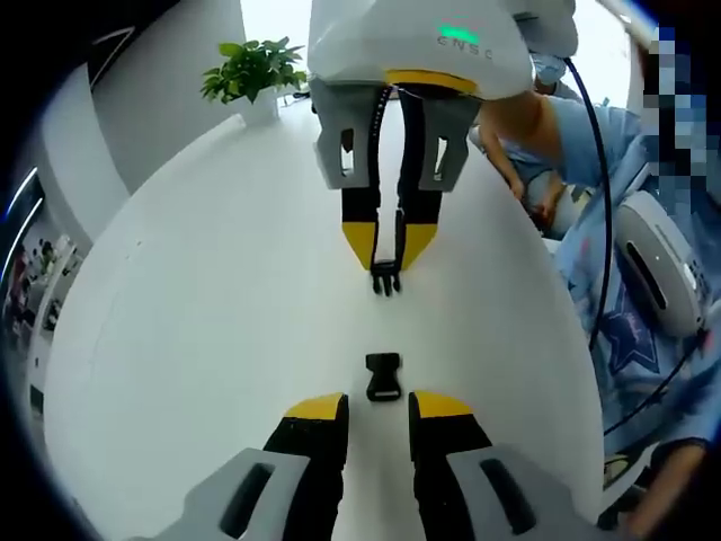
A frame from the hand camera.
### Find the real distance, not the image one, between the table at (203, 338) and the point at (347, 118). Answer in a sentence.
Going straight from the table at (203, 338) to the point at (347, 118) covers 187 mm.

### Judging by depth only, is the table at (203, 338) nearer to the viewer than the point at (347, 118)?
No

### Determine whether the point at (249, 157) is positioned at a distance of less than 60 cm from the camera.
Yes

